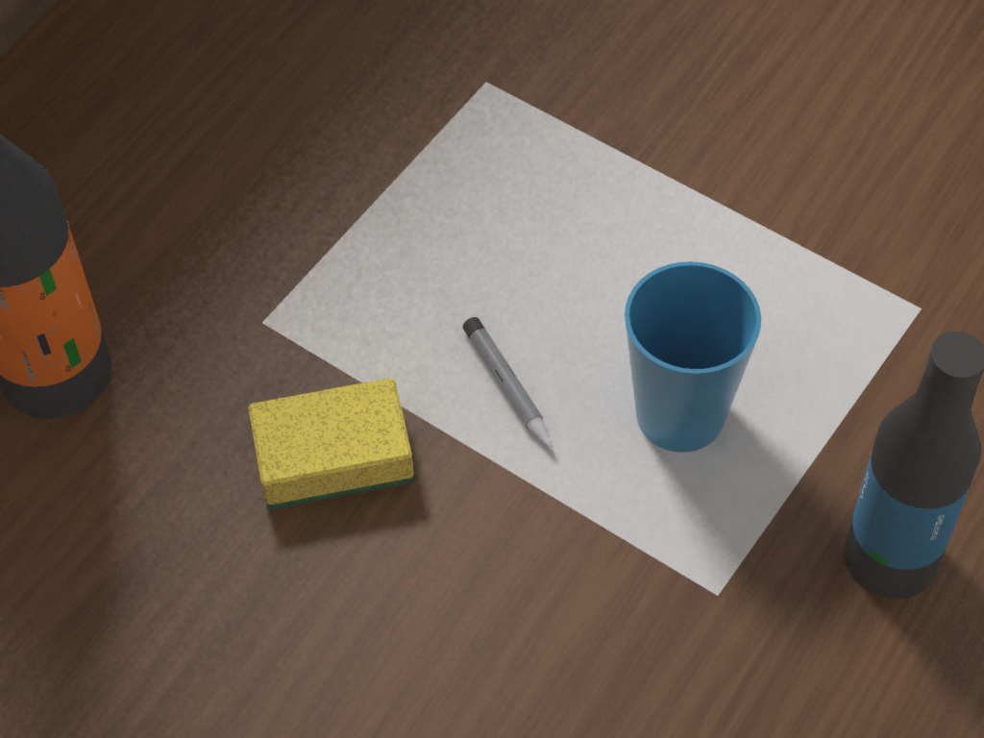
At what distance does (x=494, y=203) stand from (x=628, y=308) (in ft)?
0.739

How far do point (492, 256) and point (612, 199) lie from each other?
3.94 inches

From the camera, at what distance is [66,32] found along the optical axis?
4.904 feet

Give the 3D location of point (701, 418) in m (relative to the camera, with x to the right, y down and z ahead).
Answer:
(0.133, 0.032, 1.235)

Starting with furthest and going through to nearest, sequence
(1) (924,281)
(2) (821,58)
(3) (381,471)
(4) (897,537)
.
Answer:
1. (2) (821,58)
2. (1) (924,281)
3. (3) (381,471)
4. (4) (897,537)

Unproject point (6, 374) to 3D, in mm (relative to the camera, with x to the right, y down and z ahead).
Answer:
(-317, 3, 1263)

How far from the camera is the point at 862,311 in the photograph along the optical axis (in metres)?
1.339

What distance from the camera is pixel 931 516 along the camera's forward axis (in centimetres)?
112.9

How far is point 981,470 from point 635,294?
26.3 centimetres

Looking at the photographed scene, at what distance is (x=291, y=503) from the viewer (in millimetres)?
1256

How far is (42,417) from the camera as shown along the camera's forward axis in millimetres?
1299

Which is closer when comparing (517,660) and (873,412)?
(517,660)

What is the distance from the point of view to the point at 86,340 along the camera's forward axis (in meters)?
1.261

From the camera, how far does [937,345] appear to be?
104.5 cm

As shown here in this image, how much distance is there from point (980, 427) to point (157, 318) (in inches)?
22.24

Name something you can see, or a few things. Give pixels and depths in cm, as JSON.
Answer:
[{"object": "sponge", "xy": [331, 443], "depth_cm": 124.6}, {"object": "cup", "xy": [688, 335], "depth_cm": 127.3}]

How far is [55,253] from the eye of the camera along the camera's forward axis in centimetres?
118.0

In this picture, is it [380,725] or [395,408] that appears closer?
[380,725]
